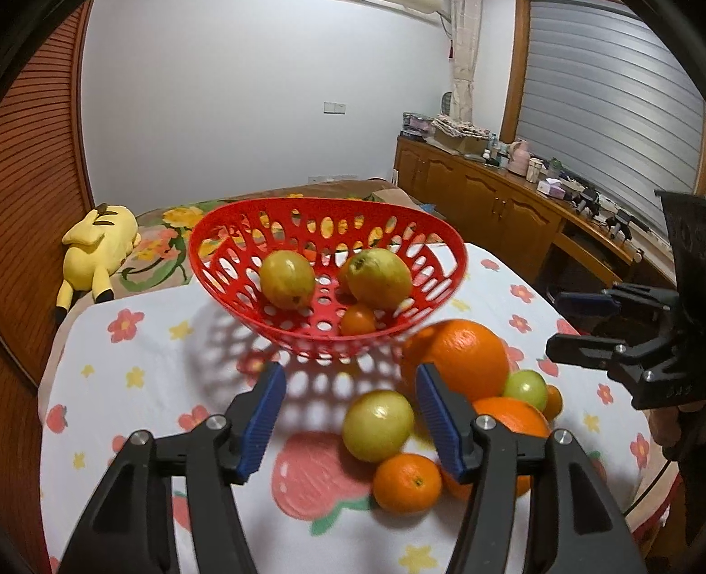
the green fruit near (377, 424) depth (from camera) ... 0.16 m.
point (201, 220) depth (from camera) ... 0.22 m.
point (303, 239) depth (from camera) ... 0.34 m.
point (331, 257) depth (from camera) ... 0.35 m.
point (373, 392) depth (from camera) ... 0.18 m.
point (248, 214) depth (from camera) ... 0.29 m.
